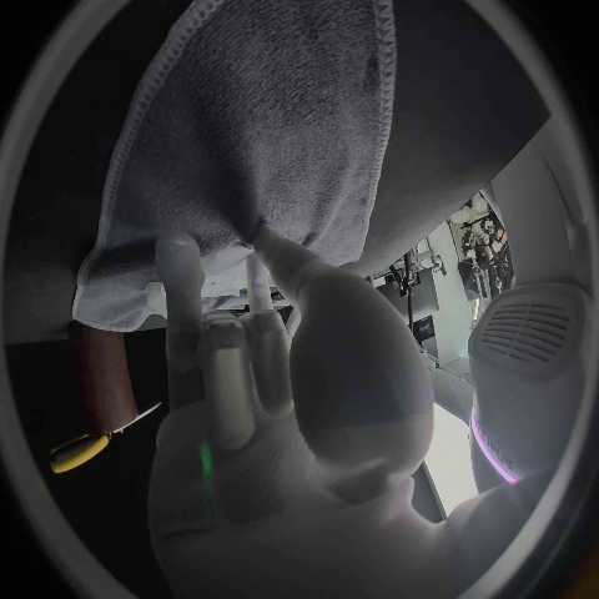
* **foreground pick, point (222, 230) vs the mat at (275, 125):** the mat at (275, 125)
* **depth of point (313, 204):** 11 cm
* **sensor-to-point (402, 145) distance:** 8 cm
* **point (272, 212) depth value:** 10 cm
* **camera depth of point (426, 256):** 110 cm
* **sensor-to-point (169, 171) distance:** 5 cm
* **distance point (272, 212) to the mat at (275, 125):** 5 cm
* **point (247, 174) depth (from camera):** 7 cm
